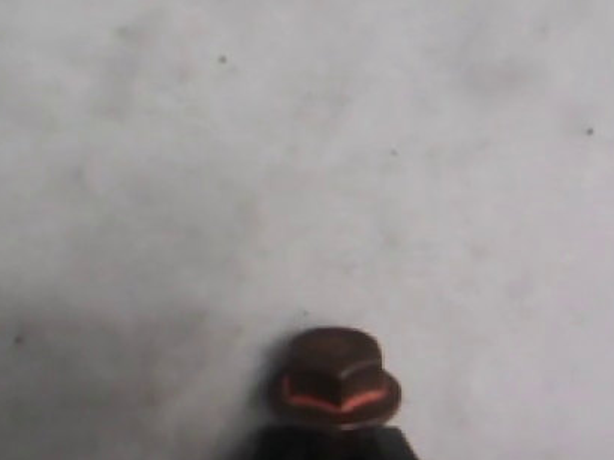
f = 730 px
required jaw opening for the bolt @ (x=337, y=378) ... 20 millimeters.
